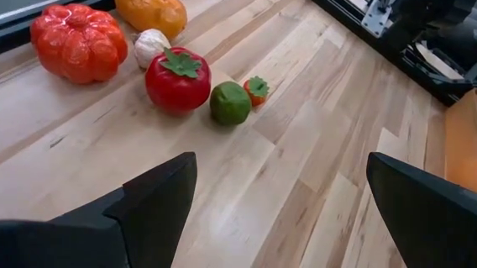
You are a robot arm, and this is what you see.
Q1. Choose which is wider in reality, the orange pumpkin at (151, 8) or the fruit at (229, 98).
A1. the orange pumpkin

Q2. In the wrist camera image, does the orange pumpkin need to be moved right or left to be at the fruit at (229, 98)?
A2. right

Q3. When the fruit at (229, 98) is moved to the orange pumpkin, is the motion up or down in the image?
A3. up

